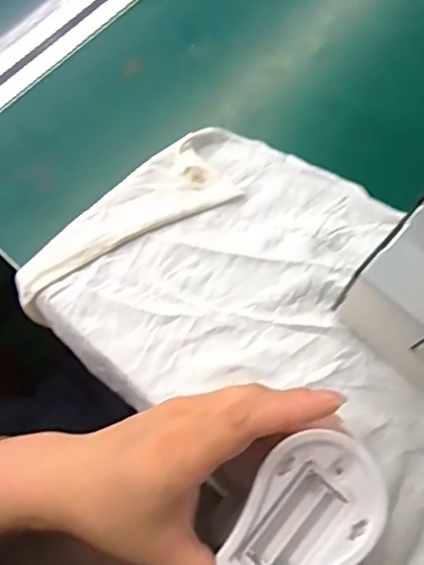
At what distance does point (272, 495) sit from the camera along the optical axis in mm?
298

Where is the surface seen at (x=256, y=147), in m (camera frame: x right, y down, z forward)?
(0.033, -0.099, 0.411)

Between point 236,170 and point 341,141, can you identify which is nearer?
point 236,170

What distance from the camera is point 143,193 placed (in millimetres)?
400

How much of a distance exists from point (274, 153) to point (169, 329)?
0.148 m

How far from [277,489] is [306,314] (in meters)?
0.116

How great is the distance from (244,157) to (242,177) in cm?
1.7

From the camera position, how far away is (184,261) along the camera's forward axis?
386 mm

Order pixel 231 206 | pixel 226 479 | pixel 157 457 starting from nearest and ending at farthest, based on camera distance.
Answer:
pixel 157 457
pixel 226 479
pixel 231 206

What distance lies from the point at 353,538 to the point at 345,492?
2.1cm

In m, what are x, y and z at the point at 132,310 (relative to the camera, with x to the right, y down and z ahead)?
(-0.052, 0.017, 0.377)

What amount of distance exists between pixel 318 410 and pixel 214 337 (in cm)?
11.5

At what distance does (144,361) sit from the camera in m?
0.366

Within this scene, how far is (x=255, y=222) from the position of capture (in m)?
0.396

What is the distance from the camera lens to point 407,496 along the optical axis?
337 mm

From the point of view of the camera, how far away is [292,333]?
368 mm

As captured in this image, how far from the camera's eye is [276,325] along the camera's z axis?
14.60 inches

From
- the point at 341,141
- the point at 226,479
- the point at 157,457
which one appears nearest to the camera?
the point at 157,457

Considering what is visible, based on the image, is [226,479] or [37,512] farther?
[226,479]

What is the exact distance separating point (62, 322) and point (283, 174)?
183 mm

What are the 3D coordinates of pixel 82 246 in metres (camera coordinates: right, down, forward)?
(-0.087, -0.025, 0.384)

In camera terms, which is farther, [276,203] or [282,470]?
[276,203]

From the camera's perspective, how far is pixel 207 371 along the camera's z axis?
364 mm
